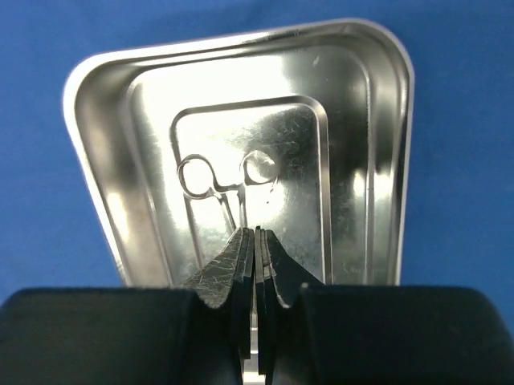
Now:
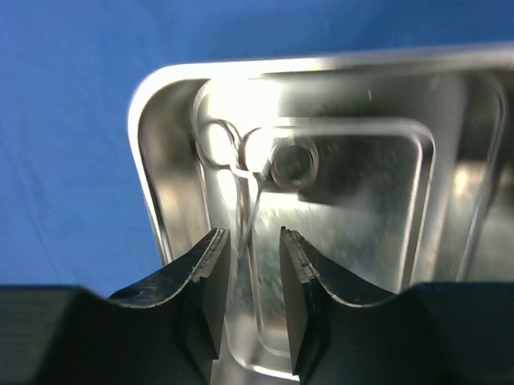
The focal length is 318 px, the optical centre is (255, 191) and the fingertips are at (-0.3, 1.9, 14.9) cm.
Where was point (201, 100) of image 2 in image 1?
[133, 88]
